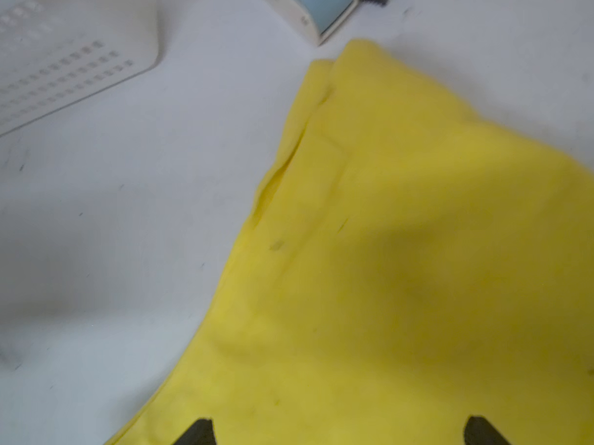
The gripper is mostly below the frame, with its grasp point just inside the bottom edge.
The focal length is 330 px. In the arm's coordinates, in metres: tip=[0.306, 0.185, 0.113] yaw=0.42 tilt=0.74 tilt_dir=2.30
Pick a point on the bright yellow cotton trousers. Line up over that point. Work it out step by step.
Bright yellow cotton trousers: at (444, 280)
Going straight down, the gripper lands at: (378, 394)
Offset right in the picture ≈ 0.037 m
Offset up in the picture ≈ 0.057 m
Picture right, in the arm's axes = (cos(yaw), sin(yaw)) = (cos(0.42), sin(0.42)) = (0.913, 0.408)
Picture up, in the arm's axes = (-sin(yaw), cos(yaw)) = (-0.408, 0.913)
Move = offset right × picture right + offset up × picture up = 0.037 × (0.913, 0.408) + 0.057 × (-0.408, 0.913) = (0.011, 0.067) m
Goal = tip + move = (0.306, 0.185) + (0.011, 0.067) = (0.317, 0.252) m
Length of the move = √(0.011² + 0.067²) = 0.068 m
Lined up already (within 0.02 m)? 0.068 ≥ 0.02, so no
